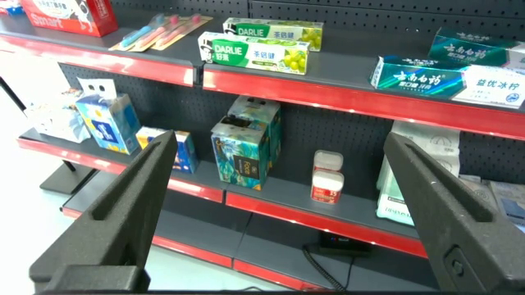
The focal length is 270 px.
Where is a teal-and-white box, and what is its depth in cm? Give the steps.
Pixel: (108, 114)
Opposite edges: (100, 96), (124, 153)
Size in pixels = √((124 − 100)² + (153 − 96)²) = 62 px
Actual size ≈ 18.5 cm
Distance = focal length × actual size / size in pixels = 270 × 18.5 / 62 = 80.6 cm
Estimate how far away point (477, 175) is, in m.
0.801
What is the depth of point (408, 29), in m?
0.621
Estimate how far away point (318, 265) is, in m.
0.961
